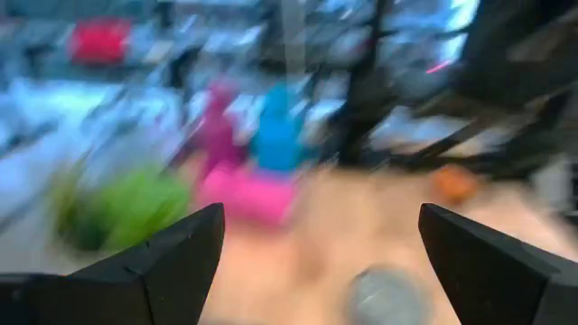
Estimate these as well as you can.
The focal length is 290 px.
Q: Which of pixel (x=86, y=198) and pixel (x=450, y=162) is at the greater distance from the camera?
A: Pixel (x=450, y=162).
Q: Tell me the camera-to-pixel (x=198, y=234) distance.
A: ~83 millimeters.
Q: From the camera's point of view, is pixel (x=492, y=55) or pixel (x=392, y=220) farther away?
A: Pixel (x=392, y=220).
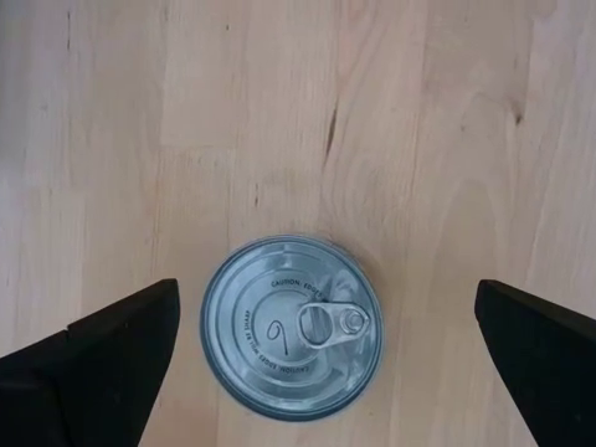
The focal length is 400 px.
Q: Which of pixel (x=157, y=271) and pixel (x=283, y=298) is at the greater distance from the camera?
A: Pixel (x=157, y=271).
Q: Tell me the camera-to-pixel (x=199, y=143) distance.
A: ~229 millimeters.
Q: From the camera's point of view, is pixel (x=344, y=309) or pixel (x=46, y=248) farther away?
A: Pixel (x=46, y=248).
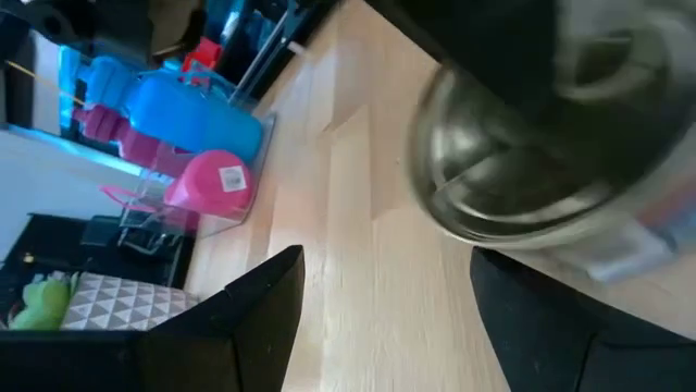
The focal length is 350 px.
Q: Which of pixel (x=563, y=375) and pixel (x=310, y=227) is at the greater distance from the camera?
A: Pixel (x=310, y=227).
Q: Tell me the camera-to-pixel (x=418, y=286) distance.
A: ~148 millimeters.
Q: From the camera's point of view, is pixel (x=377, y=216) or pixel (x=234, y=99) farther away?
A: Pixel (x=234, y=99).
